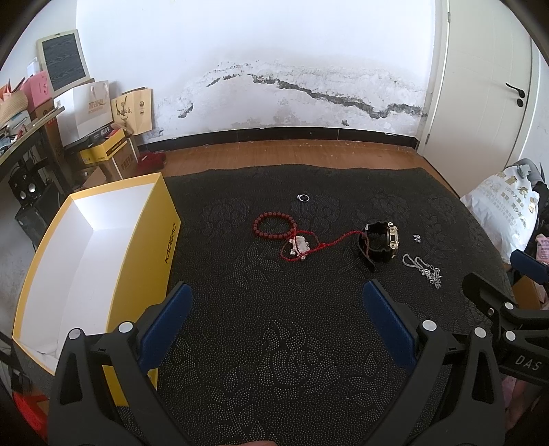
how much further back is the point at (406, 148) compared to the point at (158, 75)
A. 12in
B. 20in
B
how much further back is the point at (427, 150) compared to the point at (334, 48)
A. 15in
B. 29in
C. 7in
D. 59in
A
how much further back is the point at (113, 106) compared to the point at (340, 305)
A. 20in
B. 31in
B
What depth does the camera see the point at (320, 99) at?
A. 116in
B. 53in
B
